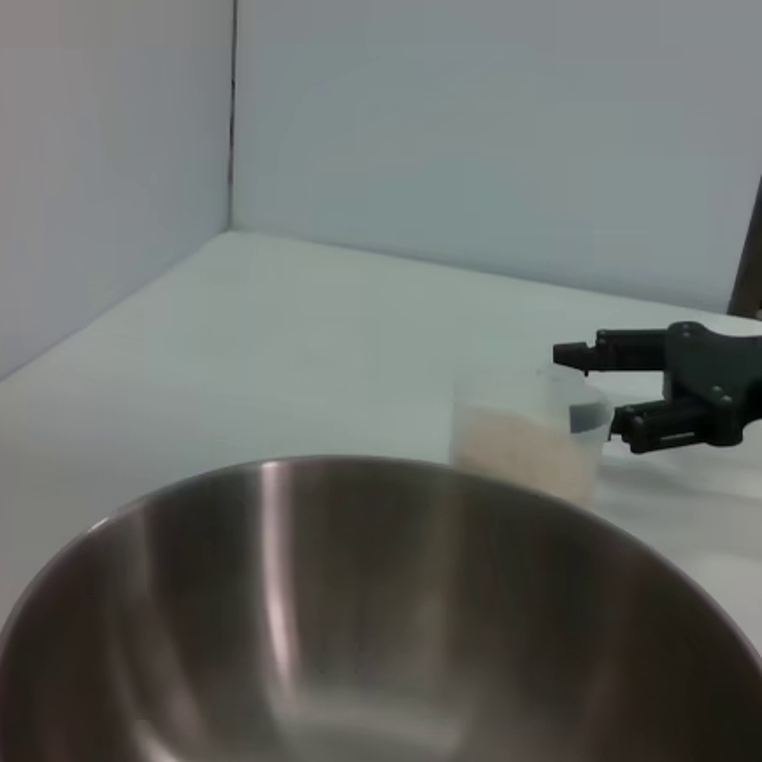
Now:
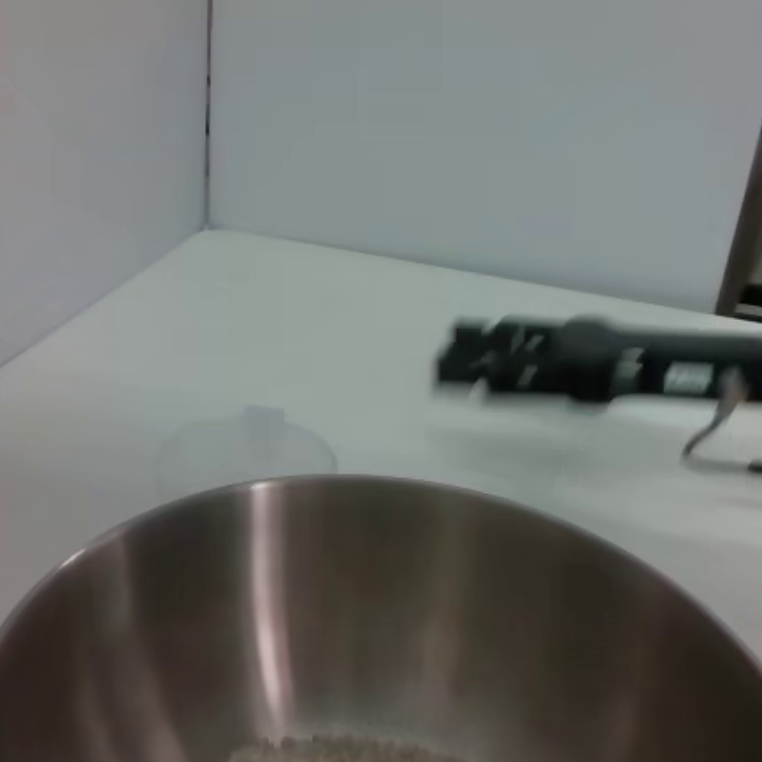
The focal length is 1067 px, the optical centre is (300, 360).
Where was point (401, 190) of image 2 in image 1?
[417, 194]
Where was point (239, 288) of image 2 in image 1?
[259, 288]
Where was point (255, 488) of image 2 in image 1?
[265, 467]
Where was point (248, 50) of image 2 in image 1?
[270, 58]
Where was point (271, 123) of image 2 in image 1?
[292, 129]
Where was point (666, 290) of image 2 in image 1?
[674, 292]
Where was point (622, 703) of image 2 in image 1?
[604, 668]
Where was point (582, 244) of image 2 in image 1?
[592, 247]
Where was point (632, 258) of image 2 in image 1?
[642, 261]
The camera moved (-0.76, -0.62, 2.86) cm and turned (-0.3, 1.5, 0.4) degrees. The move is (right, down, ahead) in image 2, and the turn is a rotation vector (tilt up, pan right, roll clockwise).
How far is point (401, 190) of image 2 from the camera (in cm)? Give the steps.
In image 1: (417, 194)
Lens distortion: small
With the camera's turn undone = (417, 194) rotated by (0.3, -1.5, -0.4) degrees = (388, 188)
Parallax in x = 388 - 401 = -13 px
Pixels from centre = 388 - 300 = 88 px
Depth = (focal length × move right - pixels from centre × move ahead) / parallax = (1067 × (-0.76) - 88 × 2.86) / (-13) = (-810.92 - 251.68) / (-13) = -1062.6 / (-13) = 81.7 cm
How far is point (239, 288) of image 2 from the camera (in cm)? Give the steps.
In image 1: (259, 288)
Lens distortion: small
With the camera's turn undone = (259, 288) rotated by (0.3, -1.5, -0.4) degrees = (230, 283)
Parallax in x = 230 - 239 = -9 px, too small to triangulate
Depth ≈ 75.8 cm
